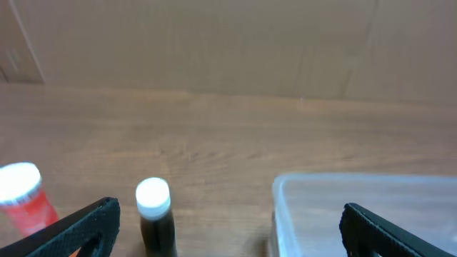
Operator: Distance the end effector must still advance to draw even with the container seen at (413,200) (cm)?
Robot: 15 centimeters
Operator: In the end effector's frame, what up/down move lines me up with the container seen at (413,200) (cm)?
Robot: 13 centimeters down
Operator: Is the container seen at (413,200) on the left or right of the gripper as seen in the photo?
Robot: Right
